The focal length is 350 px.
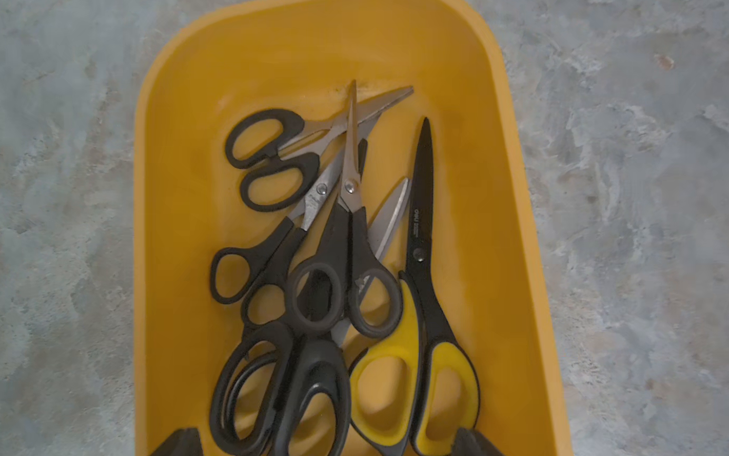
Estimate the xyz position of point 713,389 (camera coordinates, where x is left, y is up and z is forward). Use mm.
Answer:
(-169, -74, 187)

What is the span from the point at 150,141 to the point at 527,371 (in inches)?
7.25

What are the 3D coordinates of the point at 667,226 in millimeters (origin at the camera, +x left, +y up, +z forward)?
(-155, 0, 198)

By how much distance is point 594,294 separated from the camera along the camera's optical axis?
195 mm

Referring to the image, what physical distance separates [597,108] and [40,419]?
36.4 cm

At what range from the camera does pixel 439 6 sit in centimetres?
15.7

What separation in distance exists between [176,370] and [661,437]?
236 mm

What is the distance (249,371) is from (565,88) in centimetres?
22.7

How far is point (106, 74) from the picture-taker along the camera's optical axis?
0.738 ft

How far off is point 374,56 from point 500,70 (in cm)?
7.5

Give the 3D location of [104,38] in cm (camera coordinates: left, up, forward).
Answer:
(17.8, 12.1, 22.8)

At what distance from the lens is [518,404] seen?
0.149 metres

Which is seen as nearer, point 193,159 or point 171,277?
point 171,277

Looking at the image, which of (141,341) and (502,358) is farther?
(502,358)

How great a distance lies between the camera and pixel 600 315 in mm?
194

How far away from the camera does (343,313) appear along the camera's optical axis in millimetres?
179

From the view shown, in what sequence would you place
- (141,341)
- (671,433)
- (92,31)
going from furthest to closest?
(92,31), (671,433), (141,341)

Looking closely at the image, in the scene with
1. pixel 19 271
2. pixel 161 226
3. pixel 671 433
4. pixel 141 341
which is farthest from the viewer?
pixel 19 271

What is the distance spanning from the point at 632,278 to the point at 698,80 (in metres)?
0.107

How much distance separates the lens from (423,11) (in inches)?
6.47

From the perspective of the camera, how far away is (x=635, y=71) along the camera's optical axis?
0.687 ft

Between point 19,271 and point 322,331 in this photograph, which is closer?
point 322,331

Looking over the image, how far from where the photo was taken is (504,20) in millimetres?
215
